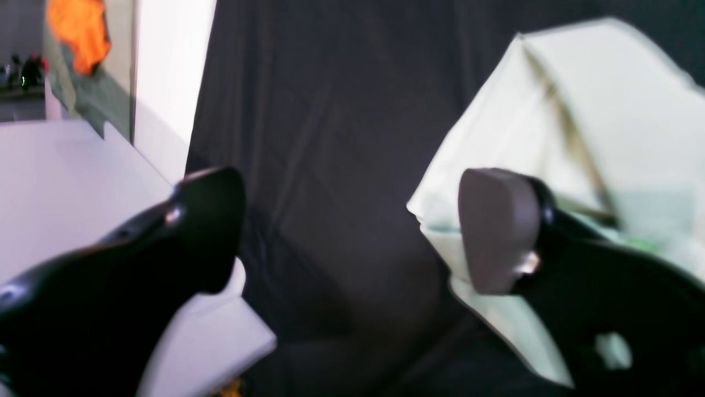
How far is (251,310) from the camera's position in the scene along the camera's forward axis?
483 mm

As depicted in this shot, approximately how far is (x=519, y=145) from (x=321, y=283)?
0.269 metres

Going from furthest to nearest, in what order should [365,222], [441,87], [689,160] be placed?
[365,222], [441,87], [689,160]

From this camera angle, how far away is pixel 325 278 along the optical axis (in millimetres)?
369

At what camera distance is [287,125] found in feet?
1.133

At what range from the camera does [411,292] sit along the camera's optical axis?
29.3cm

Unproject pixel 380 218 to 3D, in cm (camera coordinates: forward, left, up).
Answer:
(29.3, -2.3, -1.7)

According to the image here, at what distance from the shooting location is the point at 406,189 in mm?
269

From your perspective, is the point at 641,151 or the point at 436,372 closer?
the point at 641,151

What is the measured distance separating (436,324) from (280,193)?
0.781ft

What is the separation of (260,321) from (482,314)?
1.160 feet

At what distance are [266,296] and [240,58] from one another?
0.337 meters

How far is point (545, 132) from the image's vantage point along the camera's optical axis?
0.199 metres

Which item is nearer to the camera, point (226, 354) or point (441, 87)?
point (441, 87)

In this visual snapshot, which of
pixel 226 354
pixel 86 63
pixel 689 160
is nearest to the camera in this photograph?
pixel 689 160

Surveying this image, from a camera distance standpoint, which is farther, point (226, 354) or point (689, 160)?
point (226, 354)

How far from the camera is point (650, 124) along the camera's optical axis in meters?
0.165

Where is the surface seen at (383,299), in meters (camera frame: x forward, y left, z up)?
(0.319, -0.027, -0.104)

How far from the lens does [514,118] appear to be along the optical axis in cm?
20.9

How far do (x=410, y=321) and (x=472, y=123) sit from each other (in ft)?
0.653

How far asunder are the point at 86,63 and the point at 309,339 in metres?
0.869

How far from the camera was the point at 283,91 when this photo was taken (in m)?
0.334

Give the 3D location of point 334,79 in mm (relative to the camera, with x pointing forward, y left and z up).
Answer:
(288, 23, 117)
